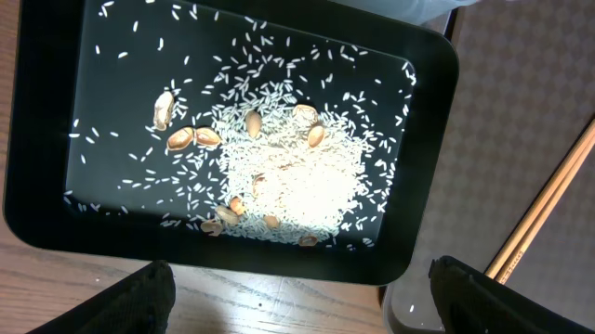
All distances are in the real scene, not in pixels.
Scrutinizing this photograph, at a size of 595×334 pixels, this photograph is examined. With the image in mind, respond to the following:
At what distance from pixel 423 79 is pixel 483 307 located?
21.1 centimetres

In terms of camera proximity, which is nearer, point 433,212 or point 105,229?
point 105,229

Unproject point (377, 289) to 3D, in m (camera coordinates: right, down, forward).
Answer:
(0.071, 0.110, 0.272)

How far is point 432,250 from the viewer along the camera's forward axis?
273 millimetres

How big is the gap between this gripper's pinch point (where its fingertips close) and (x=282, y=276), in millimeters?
122

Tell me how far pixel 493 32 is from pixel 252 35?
0.20 metres

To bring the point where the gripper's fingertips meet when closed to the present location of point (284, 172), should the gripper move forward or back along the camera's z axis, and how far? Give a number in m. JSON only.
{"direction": "forward", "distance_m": 0.144}

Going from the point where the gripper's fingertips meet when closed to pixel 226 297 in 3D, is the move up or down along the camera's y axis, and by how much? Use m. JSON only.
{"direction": "down", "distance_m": 0.074}

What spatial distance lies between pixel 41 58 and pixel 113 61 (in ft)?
0.13

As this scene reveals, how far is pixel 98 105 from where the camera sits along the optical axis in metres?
0.21

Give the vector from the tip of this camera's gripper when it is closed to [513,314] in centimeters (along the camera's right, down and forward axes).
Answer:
(4.3, -0.5, -3.7)

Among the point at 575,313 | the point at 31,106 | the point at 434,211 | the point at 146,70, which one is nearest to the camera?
the point at 31,106

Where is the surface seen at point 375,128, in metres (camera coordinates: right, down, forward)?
(0.062, -0.032, 0.247)

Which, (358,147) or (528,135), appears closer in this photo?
(358,147)

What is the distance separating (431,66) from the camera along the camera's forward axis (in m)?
0.23

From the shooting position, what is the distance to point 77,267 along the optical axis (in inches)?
8.95

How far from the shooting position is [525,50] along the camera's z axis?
0.26 m

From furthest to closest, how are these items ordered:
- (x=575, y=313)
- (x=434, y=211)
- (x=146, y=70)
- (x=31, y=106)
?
1. (x=575, y=313)
2. (x=434, y=211)
3. (x=146, y=70)
4. (x=31, y=106)

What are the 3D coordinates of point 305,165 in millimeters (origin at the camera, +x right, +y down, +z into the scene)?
(4, -2, 241)

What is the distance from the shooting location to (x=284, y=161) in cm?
23.8

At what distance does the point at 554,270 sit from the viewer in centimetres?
29.8

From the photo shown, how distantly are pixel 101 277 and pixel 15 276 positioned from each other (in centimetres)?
5.8

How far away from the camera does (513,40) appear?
0.833 feet

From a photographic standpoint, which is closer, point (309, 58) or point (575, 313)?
point (309, 58)

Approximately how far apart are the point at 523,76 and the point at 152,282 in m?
0.32

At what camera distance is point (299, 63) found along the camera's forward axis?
22.9 centimetres

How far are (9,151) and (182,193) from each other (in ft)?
0.33
